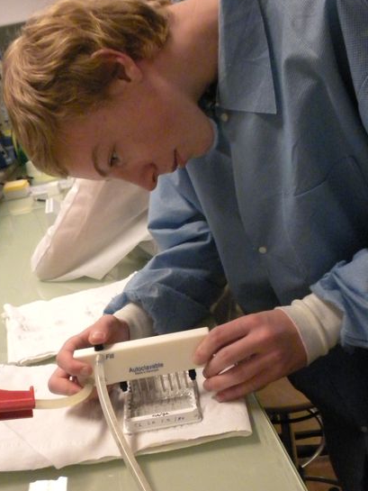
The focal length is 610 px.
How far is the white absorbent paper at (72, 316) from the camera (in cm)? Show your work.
Endpoints: (3, 306), (133, 275)
Physical span ≈ 22.9 cm
Span in pixels = √((133 − 3)² + (306 − 275)²) = 134 px
Depth = focal length × physical span / span in pixels = 610 × 22.9 / 134 = 104.2 cm
